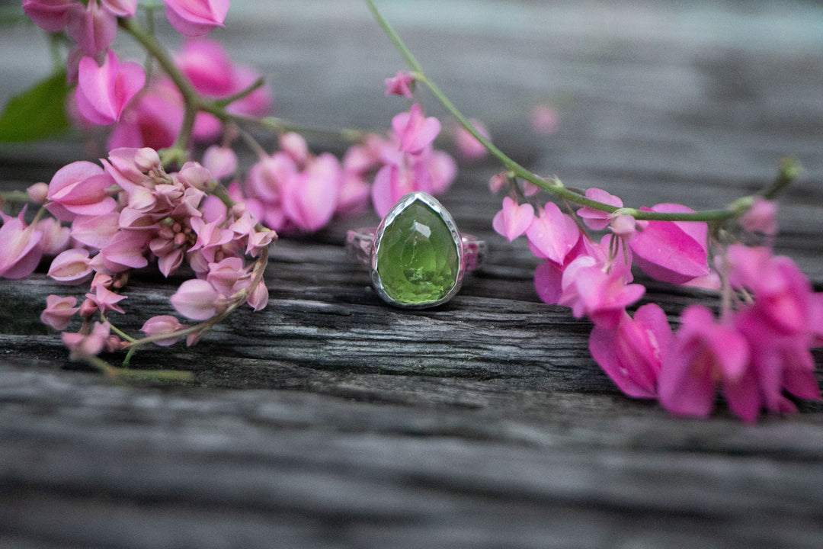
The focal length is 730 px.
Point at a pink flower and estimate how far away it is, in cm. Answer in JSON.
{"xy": [707, 368], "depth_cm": 9.1}
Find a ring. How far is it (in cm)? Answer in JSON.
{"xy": [417, 254], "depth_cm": 11.8}
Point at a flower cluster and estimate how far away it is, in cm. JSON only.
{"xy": [138, 239], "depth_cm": 11.1}
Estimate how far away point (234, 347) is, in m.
0.11
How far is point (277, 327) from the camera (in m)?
0.11
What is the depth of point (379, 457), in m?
0.09
